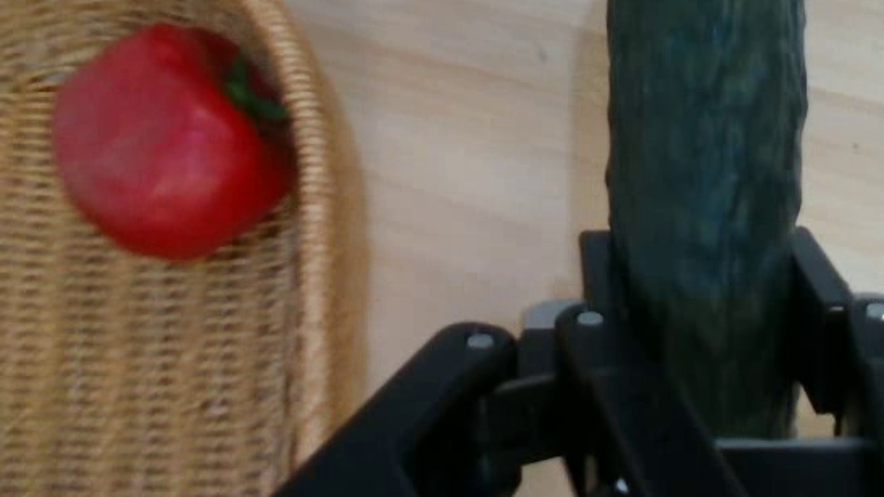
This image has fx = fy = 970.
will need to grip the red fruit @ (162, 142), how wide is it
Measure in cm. 6.8 centimeters
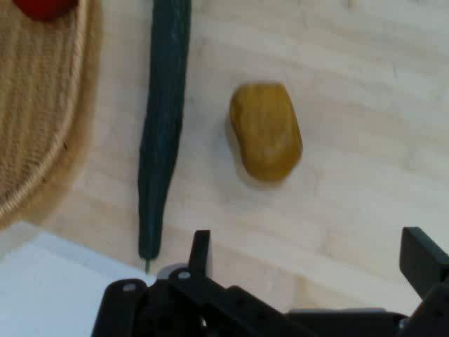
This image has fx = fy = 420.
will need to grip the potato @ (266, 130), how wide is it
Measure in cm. 5.3 centimeters
